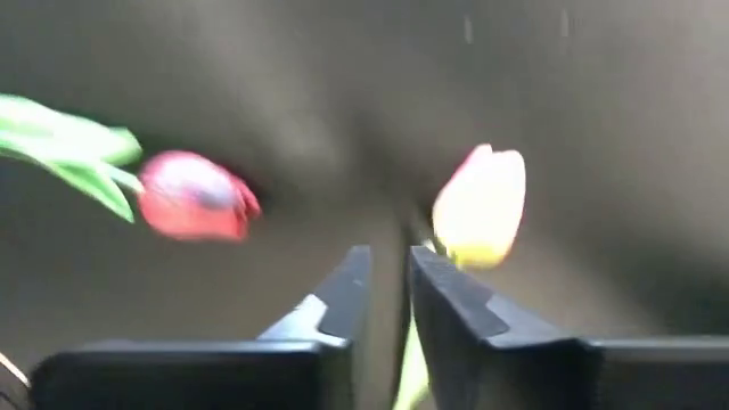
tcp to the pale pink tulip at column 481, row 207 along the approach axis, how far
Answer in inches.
About 1.7 in.
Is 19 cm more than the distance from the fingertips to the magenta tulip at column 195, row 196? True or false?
True.
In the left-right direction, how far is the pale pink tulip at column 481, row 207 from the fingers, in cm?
Something like 3.7 cm right.
